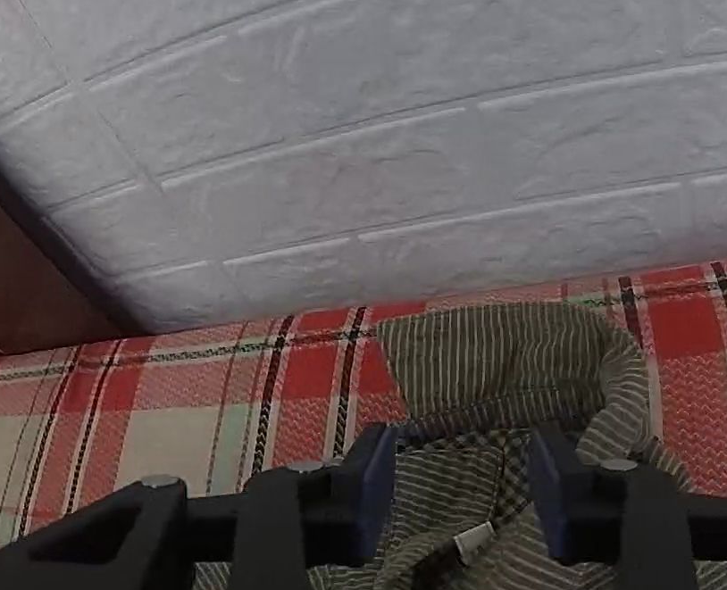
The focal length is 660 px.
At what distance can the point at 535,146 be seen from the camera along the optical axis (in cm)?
30.6

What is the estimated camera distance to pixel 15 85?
32.4 cm

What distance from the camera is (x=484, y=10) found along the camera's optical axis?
10.04 inches

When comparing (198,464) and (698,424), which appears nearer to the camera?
(698,424)

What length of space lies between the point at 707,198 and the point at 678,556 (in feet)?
0.94

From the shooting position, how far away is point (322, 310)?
1.405 ft

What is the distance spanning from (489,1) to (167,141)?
181 millimetres

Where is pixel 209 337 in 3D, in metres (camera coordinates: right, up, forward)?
(-0.095, -0.026, 0.414)

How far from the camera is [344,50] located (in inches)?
11.14

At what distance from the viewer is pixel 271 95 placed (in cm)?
30.9

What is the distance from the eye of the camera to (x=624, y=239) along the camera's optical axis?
340mm

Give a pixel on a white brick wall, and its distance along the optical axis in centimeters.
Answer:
(448, 12), 25.9 centimeters

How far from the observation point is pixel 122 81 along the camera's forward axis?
1.033 feet

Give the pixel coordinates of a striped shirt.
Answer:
(501, 377)

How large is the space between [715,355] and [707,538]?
217 mm

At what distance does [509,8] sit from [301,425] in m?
0.22

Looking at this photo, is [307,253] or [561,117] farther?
[307,253]

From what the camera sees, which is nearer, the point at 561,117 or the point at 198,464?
the point at 561,117

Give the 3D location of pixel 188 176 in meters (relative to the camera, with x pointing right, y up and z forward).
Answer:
(-0.096, 0.064, 0.361)
